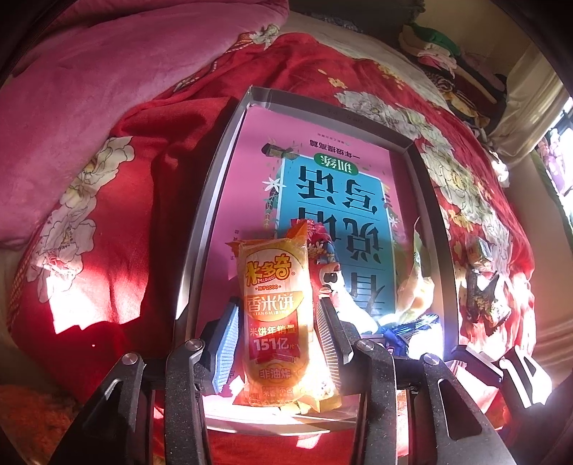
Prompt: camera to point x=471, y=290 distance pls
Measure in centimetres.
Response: Estimated at 20.0 cm.

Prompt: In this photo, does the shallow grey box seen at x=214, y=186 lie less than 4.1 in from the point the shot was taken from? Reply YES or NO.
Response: NO

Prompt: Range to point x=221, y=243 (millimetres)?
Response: Maybe 157 mm.

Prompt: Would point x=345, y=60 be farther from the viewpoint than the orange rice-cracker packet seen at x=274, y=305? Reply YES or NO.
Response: YES

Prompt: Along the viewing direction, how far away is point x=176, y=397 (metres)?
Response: Approximately 0.048 m.

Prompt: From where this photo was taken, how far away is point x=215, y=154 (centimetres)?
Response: Somewhere near 15.4 cm.

